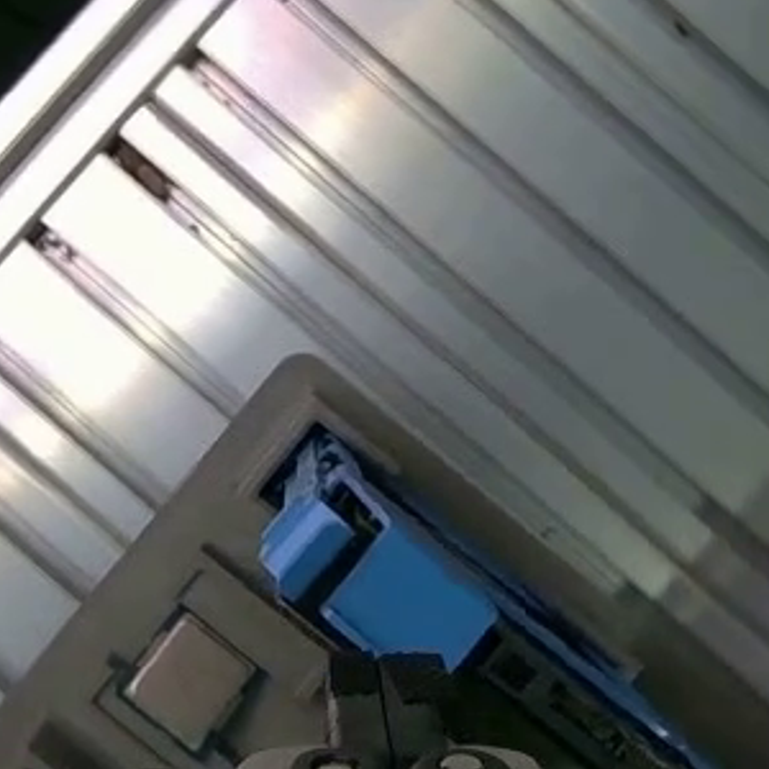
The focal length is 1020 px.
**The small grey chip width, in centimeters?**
3.2 centimeters.

